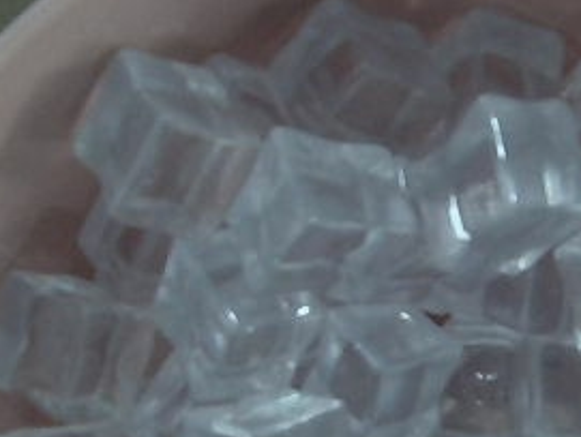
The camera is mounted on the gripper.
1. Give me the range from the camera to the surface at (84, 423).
~18.0 cm
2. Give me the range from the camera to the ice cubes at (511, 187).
~15.7 cm
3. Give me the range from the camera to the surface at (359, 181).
~16.5 cm
